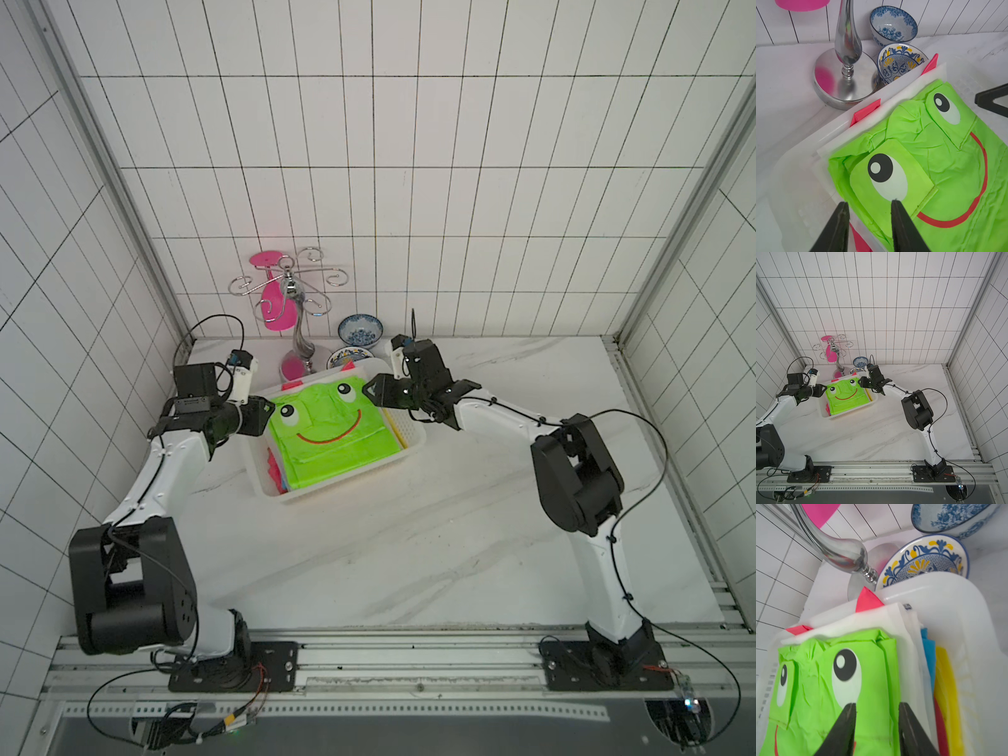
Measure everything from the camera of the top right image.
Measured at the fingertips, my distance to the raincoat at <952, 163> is 0.149 metres.
